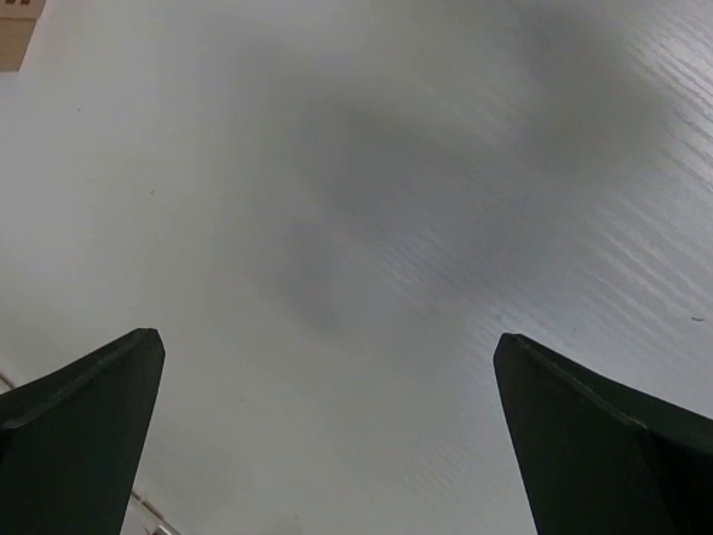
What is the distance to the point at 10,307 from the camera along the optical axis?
326mm

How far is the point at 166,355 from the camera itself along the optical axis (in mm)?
294

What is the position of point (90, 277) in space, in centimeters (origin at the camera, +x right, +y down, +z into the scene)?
(-14.2, 0.5, 29.3)

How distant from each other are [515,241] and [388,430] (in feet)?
0.36

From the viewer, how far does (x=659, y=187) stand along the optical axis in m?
0.19

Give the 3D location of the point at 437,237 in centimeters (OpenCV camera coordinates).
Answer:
(3.1, -1.2, 21.9)

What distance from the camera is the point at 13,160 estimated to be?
28.2cm

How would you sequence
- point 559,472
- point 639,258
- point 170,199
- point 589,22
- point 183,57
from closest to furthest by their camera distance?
1. point 559,472
2. point 589,22
3. point 639,258
4. point 183,57
5. point 170,199

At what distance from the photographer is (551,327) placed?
0.22 m

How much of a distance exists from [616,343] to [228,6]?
0.19 metres

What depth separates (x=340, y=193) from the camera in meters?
0.23

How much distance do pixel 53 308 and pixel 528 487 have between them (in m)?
0.28

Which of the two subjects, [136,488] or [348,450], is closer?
[348,450]

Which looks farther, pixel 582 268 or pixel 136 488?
pixel 136 488

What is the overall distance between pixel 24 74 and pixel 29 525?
9.67 inches

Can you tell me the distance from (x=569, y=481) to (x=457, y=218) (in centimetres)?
12.2

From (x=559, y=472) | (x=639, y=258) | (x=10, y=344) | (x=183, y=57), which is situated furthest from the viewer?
(x=10, y=344)

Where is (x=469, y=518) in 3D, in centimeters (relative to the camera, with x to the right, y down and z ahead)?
(5.3, 11.7, 26.3)

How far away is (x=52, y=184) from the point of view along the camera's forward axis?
0.28 meters

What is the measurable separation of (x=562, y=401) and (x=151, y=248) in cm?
21.7

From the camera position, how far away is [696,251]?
19.0 cm

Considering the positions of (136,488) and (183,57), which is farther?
(136,488)

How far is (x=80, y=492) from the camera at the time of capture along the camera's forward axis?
0.10m
